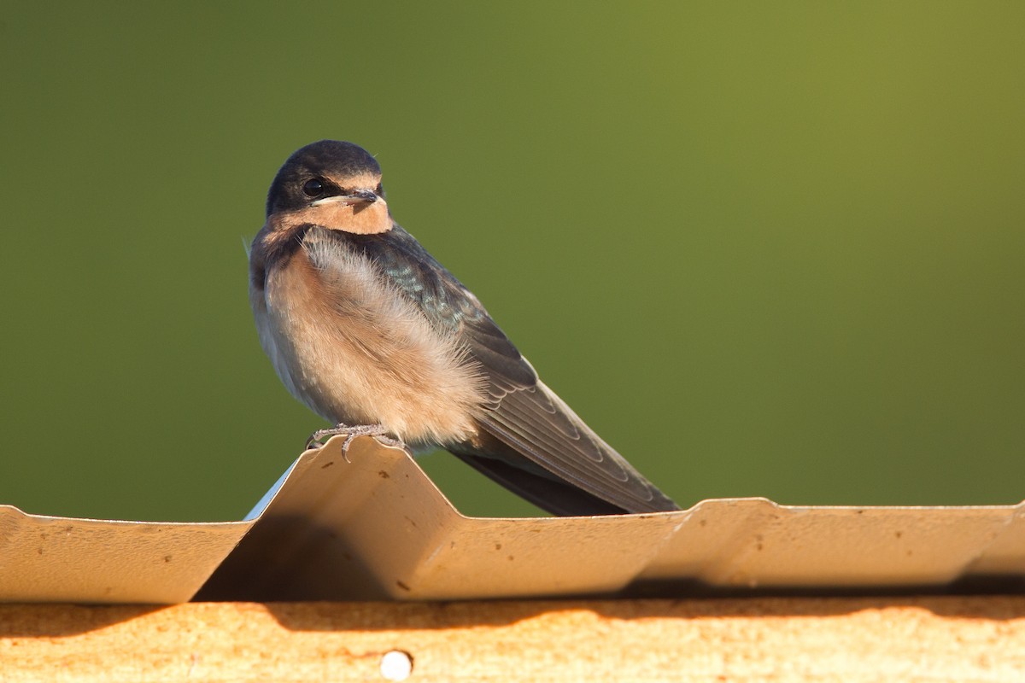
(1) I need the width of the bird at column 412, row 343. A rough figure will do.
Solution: roughly 6 cm
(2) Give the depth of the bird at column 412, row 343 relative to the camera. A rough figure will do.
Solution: It's 55 cm away.
